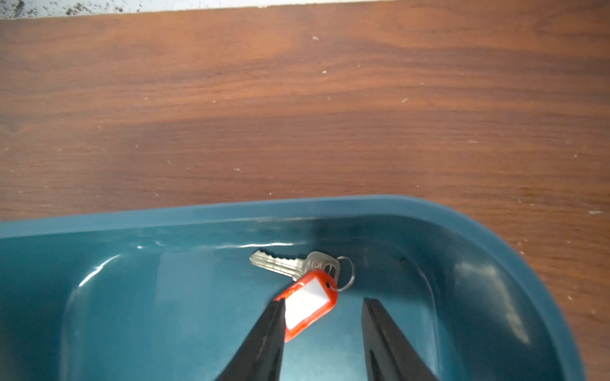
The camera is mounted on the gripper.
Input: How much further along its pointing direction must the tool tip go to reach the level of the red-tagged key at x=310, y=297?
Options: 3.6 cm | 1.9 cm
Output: 1.9 cm
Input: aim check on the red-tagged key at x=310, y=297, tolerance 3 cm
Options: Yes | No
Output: Yes
